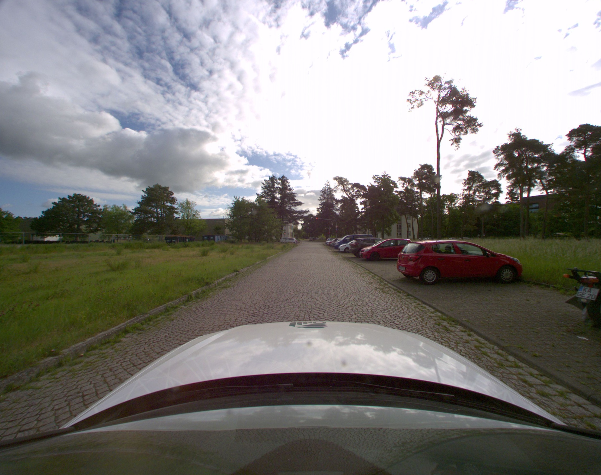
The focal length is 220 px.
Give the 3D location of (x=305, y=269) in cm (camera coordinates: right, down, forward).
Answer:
(3, 161, 1103)

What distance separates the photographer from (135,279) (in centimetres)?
828

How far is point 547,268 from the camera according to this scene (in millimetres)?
7421

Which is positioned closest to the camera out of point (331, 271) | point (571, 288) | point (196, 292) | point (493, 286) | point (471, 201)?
point (571, 288)

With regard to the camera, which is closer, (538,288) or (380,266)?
(538,288)

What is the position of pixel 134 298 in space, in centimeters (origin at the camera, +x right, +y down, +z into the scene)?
(-403, 145, 533)

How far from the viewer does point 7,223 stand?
76.7 m

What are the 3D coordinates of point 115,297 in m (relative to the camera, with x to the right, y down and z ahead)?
(-4.60, 1.47, 5.46)

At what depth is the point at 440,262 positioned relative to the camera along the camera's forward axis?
295 inches

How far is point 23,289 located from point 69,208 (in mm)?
95410

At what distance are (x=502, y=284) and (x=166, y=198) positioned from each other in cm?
8873

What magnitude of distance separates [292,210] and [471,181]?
188 feet

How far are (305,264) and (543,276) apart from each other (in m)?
9.51

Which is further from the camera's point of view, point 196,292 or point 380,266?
point 380,266

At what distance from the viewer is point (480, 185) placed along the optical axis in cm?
6850

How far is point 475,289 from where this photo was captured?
6.81m

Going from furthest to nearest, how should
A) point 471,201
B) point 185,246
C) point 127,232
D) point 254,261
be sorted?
1. point 127,232
2. point 471,201
3. point 185,246
4. point 254,261

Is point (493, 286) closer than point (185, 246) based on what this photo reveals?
Yes

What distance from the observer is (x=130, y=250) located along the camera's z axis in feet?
81.5

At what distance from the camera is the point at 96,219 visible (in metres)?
77.1

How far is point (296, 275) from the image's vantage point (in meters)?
9.24

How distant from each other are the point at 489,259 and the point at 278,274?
25.0 feet

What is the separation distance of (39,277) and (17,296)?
4.44m
